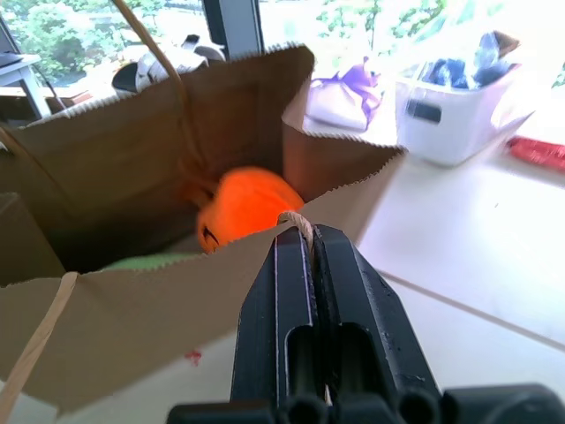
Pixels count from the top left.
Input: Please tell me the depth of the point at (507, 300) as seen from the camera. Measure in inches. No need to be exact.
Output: 10 inches
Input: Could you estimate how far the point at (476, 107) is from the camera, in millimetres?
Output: 336 millimetres
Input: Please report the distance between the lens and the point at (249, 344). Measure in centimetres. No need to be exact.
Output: 6 centimetres
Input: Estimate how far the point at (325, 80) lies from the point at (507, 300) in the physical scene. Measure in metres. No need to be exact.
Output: 0.34 metres
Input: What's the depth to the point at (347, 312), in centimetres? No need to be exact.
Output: 6 centimetres
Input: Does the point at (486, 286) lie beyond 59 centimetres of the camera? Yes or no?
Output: No
